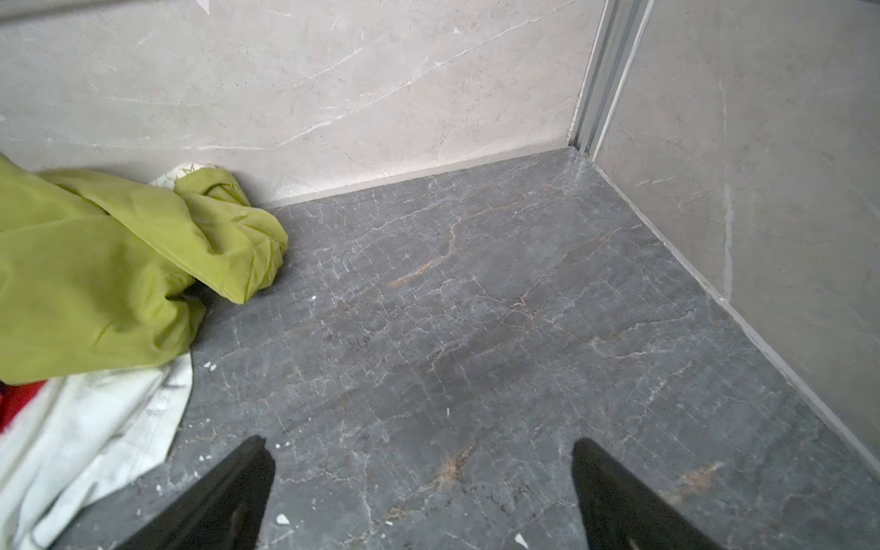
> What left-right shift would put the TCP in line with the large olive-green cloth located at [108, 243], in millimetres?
Estimate: 261 millimetres left.
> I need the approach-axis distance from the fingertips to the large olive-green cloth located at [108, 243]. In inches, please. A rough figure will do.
7 inches.
